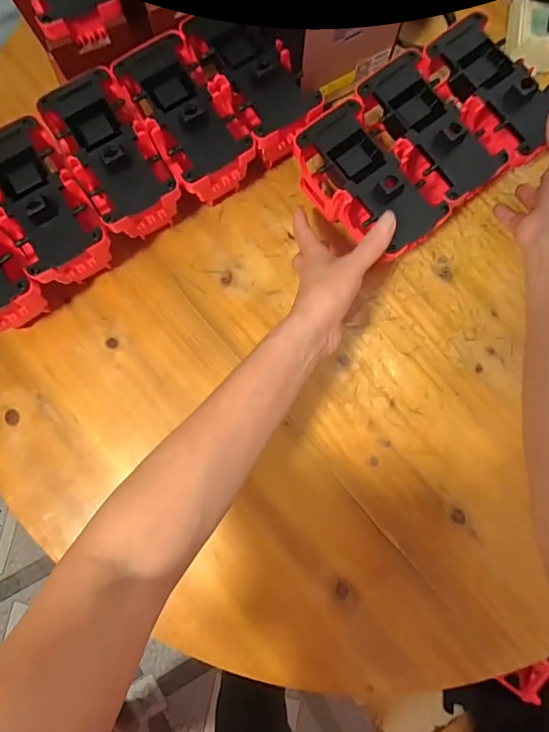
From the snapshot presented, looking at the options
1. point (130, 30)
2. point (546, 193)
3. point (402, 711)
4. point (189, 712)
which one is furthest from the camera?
point (189, 712)

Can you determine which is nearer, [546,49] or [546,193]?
[546,193]

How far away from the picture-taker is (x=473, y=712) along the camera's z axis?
579mm

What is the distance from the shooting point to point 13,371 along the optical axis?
1.548 feet

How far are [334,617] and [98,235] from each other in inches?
17.39

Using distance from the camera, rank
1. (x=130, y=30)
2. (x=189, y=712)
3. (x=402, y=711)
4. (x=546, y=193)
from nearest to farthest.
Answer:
(x=546, y=193)
(x=130, y=30)
(x=402, y=711)
(x=189, y=712)

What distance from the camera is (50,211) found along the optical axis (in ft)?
1.306

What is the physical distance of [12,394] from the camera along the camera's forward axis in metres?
0.469

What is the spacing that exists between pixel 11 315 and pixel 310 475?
0.339 m

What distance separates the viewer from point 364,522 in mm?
451

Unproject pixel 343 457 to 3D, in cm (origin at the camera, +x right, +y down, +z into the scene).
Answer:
(7.4, 9.8, 46.2)

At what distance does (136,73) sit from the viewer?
1.442 feet

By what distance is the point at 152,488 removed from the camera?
263 mm

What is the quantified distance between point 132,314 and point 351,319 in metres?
0.245

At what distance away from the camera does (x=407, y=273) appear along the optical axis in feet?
1.609

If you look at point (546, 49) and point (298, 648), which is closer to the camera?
point (298, 648)

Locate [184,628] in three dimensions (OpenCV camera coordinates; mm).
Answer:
(-92, 267, 437)

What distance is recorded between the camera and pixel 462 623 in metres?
0.444

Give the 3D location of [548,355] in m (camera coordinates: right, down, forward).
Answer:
(0.198, -0.008, 0.312)

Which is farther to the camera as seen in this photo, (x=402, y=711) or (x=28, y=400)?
(x=402, y=711)

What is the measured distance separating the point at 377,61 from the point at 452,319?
0.989 feet

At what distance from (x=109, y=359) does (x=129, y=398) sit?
0.049 m

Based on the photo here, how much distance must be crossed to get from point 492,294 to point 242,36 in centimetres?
37.7
